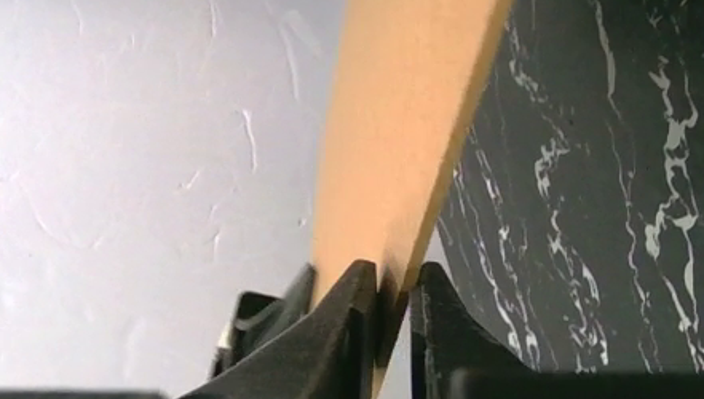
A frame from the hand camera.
Camera distance of the surface at (8,289) (mm)? Tell me briefly. The estimated depth of the surface at (8,289) from the camera is 644 millimeters.
dist the surface at (8,289) to the surface at (522,248) (mm)? Tell me briefly. Taking depth into account, the surface at (8,289) and the surface at (522,248) are 450 millimeters apart.
how far away is the surface at (516,294) from the camera in this shot
[mm] Tell me briefly. Measured from the camera, the surface at (516,294) is 571 millimeters away.
In the actual world, the surface at (516,294) is how far from the surface at (580,334) (mm)? Tell me briefly. Measured in 3D, the distance from the surface at (516,294) to the surface at (580,334) is 94 millimeters.
